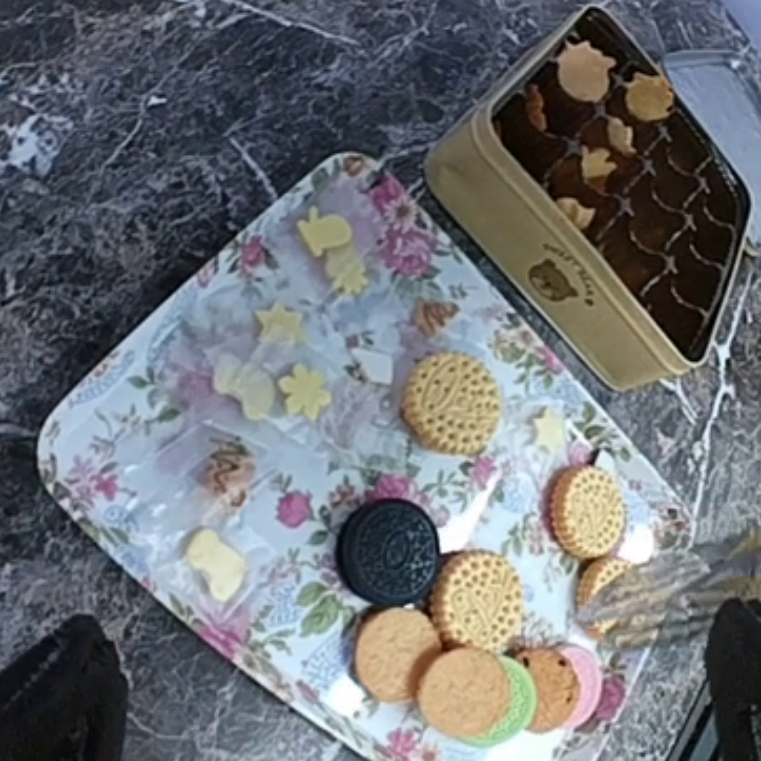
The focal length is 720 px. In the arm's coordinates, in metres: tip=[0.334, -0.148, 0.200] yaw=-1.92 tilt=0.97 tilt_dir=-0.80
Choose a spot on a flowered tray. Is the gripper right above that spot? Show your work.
Flowered tray: at (152, 457)
Spot straight below the gripper: (157, 604)
Error right in the image ≈ -0.004 m
Error up in the image ≈ 0.055 m
Image right, in the arm's axes = (cos(yaw), sin(yaw)) = (cos(-1.92), sin(-1.92)) = (-0.342, -0.940)
Image up, in the arm's axes = (-sin(yaw), cos(yaw)) = (0.940, -0.342)
Move = error right * image right + error up * image up = -0.004 * (-0.342, -0.940) + 0.055 * (0.940, -0.342) = (0.053, -0.015) m
Target = tip + move = (0.334, -0.148) + (0.053, -0.015) = (0.387, -0.163) m
Distance to move = sqrt(0.053^2 + (-0.015)^2) = 0.055 m
Lined up (within 0.02 m)? 0.055 >= 0.02, so no
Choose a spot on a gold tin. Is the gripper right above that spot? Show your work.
Gold tin: at (484, 183)
Spot straight below the gripper: (157, 604)
Error right in the image ≈ 0.138 m
Error up in the image ≈ 0.199 m
Image right, in the arm's axes = (cos(yaw), sin(yaw)) = (cos(-1.92), sin(-1.92)) = (-0.342, -0.940)
Image up, in the arm's axes = (-sin(yaw), cos(yaw)) = (0.940, -0.342)
Move = error right * image right + error up * image up = 0.138 * (-0.342, -0.940) + 0.199 * (0.940, -0.342) = (0.140, -0.198) m
Target = tip + move = (0.334, -0.148) + (0.140, -0.198) = (0.474, -0.346) m
Distance to move = sqrt(0.140^2 + (-0.198)^2) = 0.242 m
Lined up (within 0.02 m)? 0.242 >= 0.02, so no
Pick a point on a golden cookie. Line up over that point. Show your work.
Golden cookie: at (585, 495)
Spot straight below the gripper: (157, 604)
Error right in the image ≈ 0.210 m
Error up in the image ≈ 0.051 m
Image right, in the arm's axes = (cos(yaw), sin(yaw)) = (cos(-1.92), sin(-1.92)) = (-0.342, -0.940)
Image up, in the arm's axes = (-sin(yaw), cos(yaw)) = (0.940, -0.342)
Move = error right * image right + error up * image up = 0.210 * (-0.342, -0.940) + 0.051 * (0.940, -0.342) = (-0.024, -0.215) m
Target = tip + move = (0.334, -0.148) + (-0.024, -0.215) = (0.310, -0.363) m
Distance to move = sqrt((-0.024)^2 + (-0.215)^2) = 0.216 m
Already lined up (within 0.02 m)? 0.216 >= 0.02, so no
